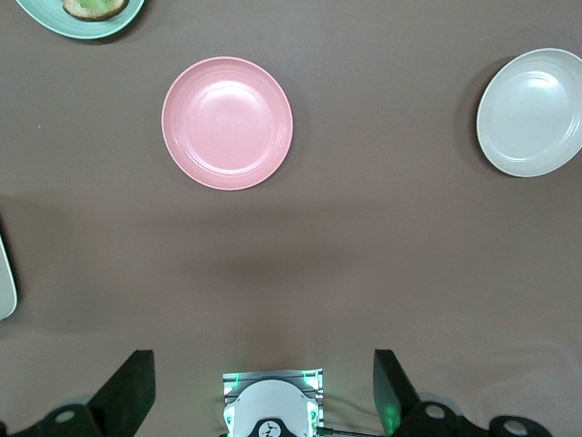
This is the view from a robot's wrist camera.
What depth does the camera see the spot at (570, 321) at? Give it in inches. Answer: Close to 28.5 inches.
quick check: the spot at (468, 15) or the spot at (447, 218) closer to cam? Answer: Pretty sure it's the spot at (468, 15).
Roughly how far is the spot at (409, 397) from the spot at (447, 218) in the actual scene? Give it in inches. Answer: Just about 23.1 inches.
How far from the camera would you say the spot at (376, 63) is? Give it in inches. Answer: Around 22.4 inches.
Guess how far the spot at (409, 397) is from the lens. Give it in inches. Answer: Close to 4.5 inches.
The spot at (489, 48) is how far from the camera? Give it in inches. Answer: Maybe 22.5 inches.
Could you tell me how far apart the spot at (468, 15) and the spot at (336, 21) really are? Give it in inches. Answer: I get 7.9 inches.
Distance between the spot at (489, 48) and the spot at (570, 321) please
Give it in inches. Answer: Roughly 21.4 inches.
